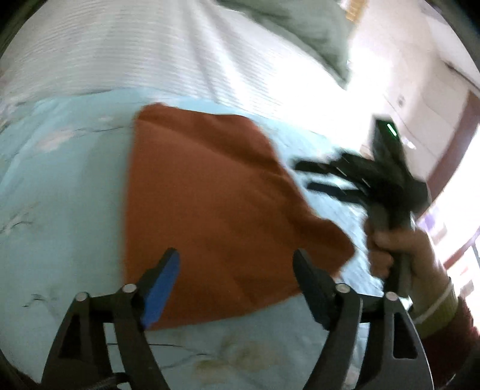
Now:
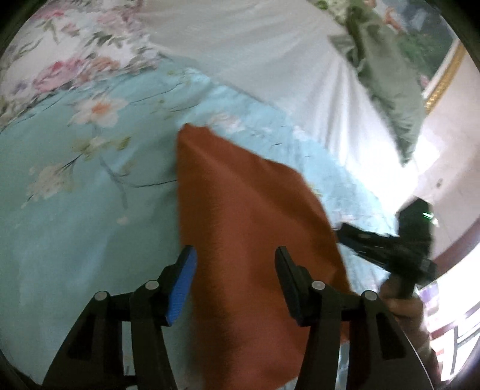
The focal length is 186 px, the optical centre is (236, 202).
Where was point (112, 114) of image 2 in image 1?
out of view
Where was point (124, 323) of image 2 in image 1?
on the gripper
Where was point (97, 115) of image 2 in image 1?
out of view
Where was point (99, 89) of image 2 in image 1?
out of view
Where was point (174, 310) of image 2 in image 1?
on the gripper
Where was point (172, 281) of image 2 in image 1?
on the gripper
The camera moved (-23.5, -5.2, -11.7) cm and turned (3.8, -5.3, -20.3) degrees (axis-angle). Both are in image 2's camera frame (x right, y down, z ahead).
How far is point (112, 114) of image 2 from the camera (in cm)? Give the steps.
In image 1: out of view, so can't triangulate
Estimated depth ≈ 21.4 cm
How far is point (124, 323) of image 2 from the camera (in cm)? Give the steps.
In image 1: it moves with the camera, so can't triangulate
Estimated depth ≈ 10.6 cm
